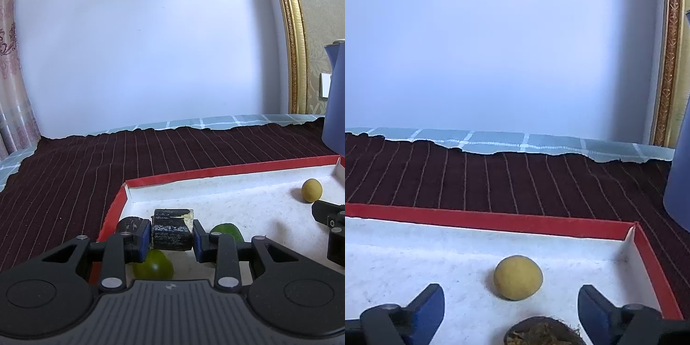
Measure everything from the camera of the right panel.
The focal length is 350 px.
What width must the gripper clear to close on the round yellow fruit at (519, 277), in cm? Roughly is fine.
3
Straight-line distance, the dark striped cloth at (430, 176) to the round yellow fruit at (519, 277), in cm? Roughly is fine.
22
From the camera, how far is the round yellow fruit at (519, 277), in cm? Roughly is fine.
21
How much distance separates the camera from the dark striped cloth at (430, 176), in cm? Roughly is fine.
39
